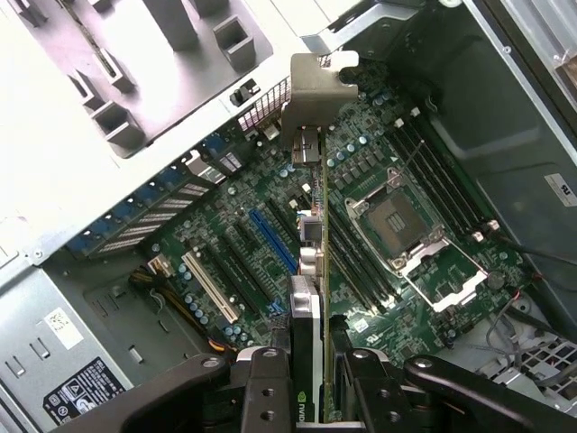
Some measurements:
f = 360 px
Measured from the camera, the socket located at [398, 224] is 37.6 cm away.
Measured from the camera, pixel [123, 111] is 36.8 cm away.
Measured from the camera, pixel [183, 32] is 36.1 cm away.
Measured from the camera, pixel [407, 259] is 37.4 cm away.
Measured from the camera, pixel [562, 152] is 23.8 cm away.
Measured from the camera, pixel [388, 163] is 37.6 cm away.
